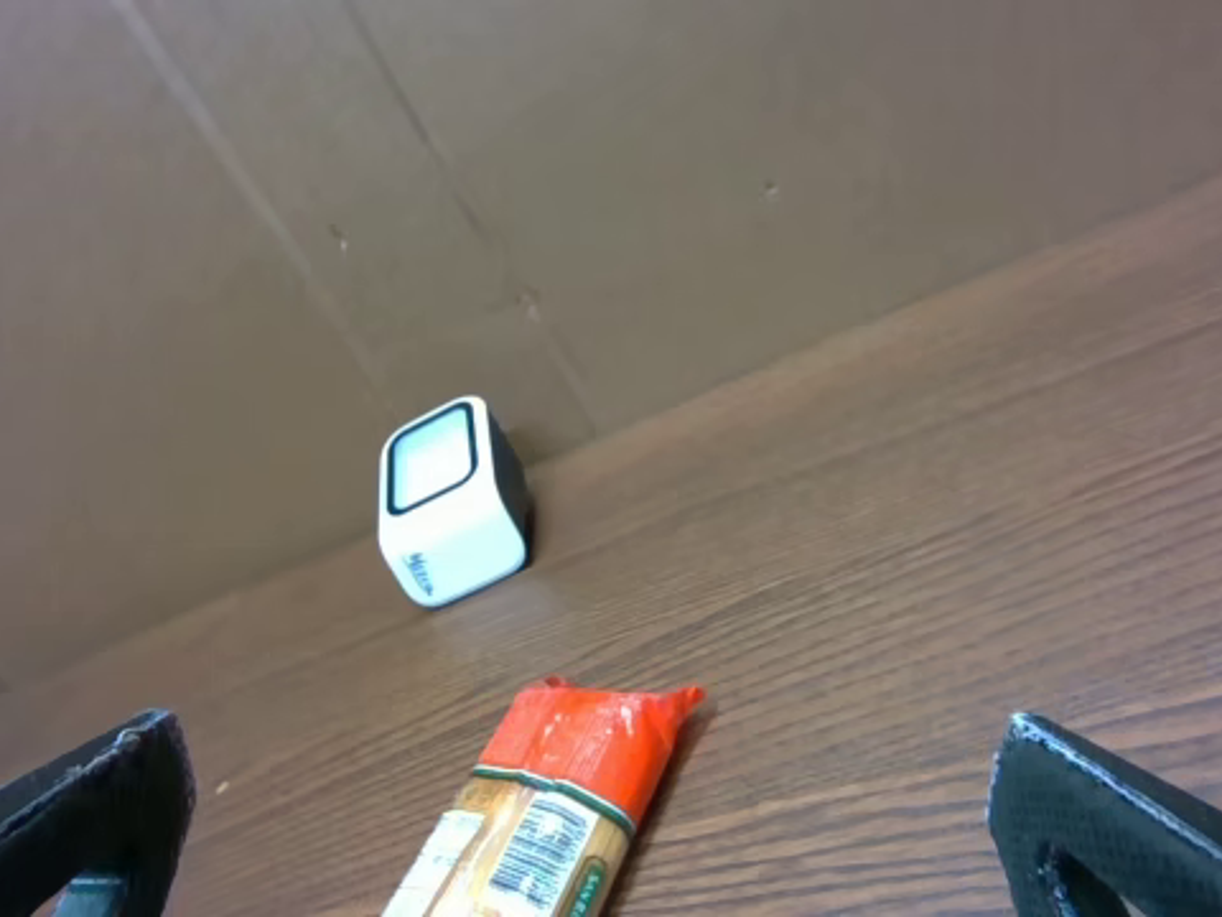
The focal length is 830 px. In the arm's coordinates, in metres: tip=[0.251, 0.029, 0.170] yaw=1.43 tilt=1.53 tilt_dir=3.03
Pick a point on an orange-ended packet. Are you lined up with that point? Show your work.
Orange-ended packet: at (525, 849)
Going straight down, the gripper lands: below the image
Gap right in the image: about -0.107 m
Gap up in the image: about 0.127 m
Image right, in the arm's axes = (cos(yaw), sin(yaw)) = (cos(1.43), sin(1.43)) = (0.140, 0.990)
Image up, in the arm's axes = (-sin(yaw), cos(yaw)) = (-0.990, 0.140)
Move = gap right * image right + gap up * image up = -0.107 * (0.140, 0.990) + 0.127 * (-0.990, 0.140) = (-0.141, -0.088) m
New position = tip + move = (0.251, 0.029) + (-0.141, -0.088) = (0.110, -0.059) m
Length of the move = sqrt((-0.141)^2 + (-0.088)^2) = 0.166 m
Lined up (within 0.02 m)? 0.166 >= 0.02, so no
